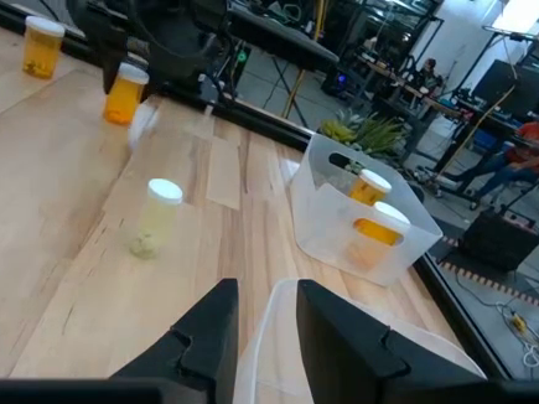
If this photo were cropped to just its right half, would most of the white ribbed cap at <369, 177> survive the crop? yes
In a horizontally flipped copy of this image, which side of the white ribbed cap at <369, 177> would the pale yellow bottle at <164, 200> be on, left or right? right
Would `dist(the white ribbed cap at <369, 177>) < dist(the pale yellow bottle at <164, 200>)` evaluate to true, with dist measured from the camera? no
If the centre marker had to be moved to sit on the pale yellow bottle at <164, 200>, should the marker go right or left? left
